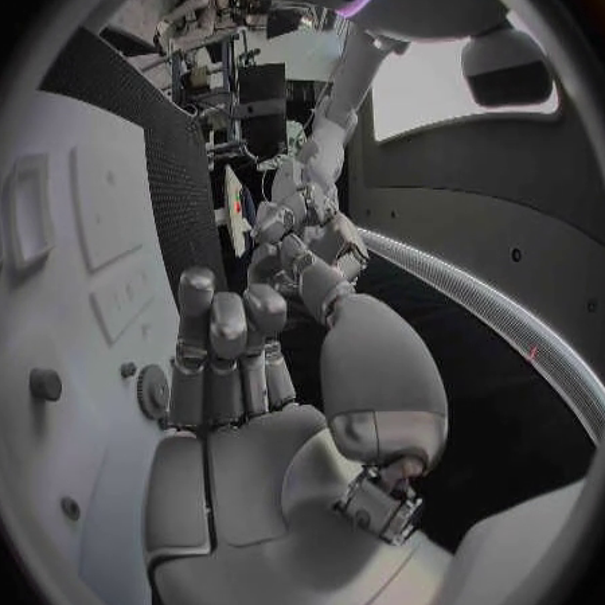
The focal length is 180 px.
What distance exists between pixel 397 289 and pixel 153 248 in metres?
1.956

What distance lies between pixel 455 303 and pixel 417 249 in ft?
2.063

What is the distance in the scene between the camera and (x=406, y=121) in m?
1.290

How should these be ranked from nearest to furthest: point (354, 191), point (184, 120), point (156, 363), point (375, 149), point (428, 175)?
1. point (156, 363)
2. point (184, 120)
3. point (428, 175)
4. point (375, 149)
5. point (354, 191)

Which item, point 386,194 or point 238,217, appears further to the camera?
point 386,194

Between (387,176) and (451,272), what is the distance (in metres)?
1.182

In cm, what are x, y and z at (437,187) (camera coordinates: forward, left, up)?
(123.6, -121.9, 82.8)

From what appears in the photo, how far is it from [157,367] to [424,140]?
2095mm

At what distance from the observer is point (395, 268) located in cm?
219.1

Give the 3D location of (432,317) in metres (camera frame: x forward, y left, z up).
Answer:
(1.302, -1.101, -0.103)

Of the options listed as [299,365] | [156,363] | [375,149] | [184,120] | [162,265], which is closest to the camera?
[156,363]

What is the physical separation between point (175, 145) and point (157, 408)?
430mm

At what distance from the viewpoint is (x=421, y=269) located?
1734 mm

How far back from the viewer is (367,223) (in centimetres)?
268.2

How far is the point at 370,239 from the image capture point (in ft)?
8.547

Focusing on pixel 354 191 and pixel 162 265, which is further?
pixel 354 191

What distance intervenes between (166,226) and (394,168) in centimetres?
225.6

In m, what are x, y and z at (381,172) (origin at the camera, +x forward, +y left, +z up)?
(1.976, -1.016, 1.337)

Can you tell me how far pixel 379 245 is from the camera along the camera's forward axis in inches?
95.52

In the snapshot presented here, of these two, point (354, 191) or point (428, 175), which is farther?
point (354, 191)

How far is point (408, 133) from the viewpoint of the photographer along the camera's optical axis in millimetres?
1238

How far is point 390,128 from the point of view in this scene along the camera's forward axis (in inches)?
60.72

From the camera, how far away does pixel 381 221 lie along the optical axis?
2306 mm
